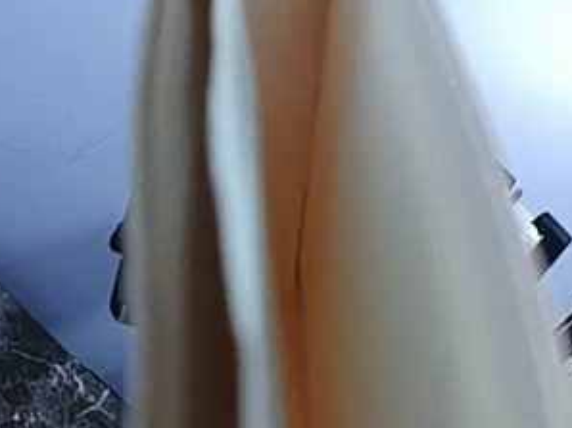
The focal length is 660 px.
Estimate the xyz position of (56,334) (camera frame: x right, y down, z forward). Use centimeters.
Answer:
(-27.5, 13.9, 74.5)

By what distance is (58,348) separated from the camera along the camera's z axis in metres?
0.66

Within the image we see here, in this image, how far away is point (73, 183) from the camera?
719 mm

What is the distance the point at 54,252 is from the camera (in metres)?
0.73

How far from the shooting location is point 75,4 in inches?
27.04

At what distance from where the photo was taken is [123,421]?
65.4 cm

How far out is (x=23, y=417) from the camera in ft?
1.71

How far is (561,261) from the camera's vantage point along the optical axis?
74.9 centimetres

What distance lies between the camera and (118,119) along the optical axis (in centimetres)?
70.9

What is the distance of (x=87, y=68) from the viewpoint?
69.9 centimetres
